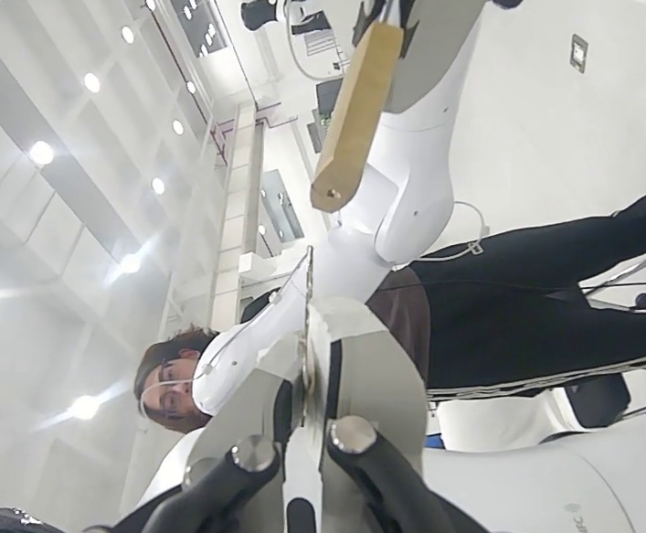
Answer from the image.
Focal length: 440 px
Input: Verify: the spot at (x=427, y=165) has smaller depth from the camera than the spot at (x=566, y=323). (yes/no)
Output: Yes.
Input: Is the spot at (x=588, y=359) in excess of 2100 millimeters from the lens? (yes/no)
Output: No.
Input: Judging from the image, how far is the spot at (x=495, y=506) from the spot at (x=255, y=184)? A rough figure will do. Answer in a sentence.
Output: They're about 8007 millimeters apart.
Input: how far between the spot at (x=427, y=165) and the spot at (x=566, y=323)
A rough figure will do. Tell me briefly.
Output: Roughly 770 millimeters in a straight line.
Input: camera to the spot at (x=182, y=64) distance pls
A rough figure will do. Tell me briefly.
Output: Approximately 8274 millimeters.
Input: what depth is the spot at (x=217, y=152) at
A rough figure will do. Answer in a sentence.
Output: It's about 8501 millimeters away.
